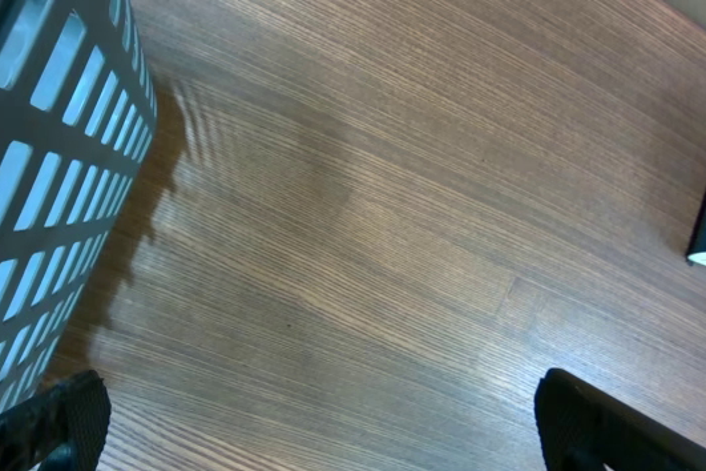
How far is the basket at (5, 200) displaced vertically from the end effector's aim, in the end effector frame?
Approximately 3.1 cm up.
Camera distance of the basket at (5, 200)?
It's 11.5 cm away.
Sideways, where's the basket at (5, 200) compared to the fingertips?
Best guess: 8.5 cm to the left.
